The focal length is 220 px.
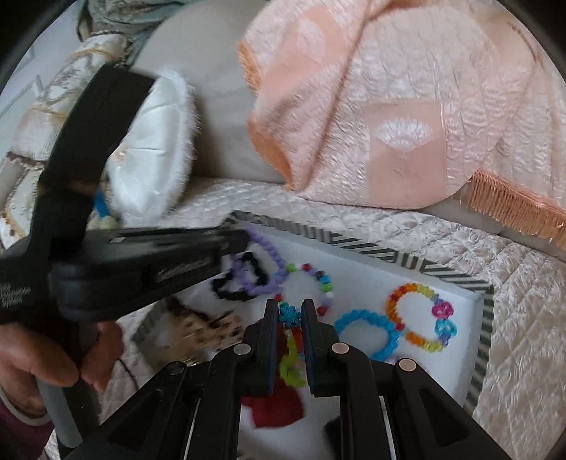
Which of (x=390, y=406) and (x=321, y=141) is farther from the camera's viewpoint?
(x=321, y=141)

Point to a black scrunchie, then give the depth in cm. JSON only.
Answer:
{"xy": [259, 273], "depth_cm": 25.1}

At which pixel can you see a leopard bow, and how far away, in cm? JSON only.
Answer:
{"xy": [205, 329], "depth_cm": 16.0}

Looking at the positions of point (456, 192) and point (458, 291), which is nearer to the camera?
point (458, 291)

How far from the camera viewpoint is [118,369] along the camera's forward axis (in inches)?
8.34

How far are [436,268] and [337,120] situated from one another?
0.21 metres

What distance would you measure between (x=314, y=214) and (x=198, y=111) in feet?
1.11

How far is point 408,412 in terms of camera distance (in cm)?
4.2

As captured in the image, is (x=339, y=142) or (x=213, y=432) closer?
(x=213, y=432)

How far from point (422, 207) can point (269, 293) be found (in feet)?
0.72

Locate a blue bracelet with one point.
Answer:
(368, 331)

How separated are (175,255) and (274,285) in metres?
0.17

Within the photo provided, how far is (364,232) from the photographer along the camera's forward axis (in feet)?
0.87

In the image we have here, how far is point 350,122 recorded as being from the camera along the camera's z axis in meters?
0.23

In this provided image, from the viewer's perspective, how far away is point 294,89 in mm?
217

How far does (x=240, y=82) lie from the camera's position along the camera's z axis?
0.965 ft

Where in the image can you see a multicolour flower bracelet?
(292, 354)

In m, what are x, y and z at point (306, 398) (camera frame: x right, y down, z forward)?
(0.018, 0.127, 0.157)

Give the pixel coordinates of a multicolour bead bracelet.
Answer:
[323, 282]

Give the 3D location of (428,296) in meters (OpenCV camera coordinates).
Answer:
(0.143, 0.045, 0.180)

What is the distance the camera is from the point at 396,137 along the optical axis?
19.7 centimetres

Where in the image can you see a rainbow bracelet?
(417,315)

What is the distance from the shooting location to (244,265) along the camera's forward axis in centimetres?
26.3
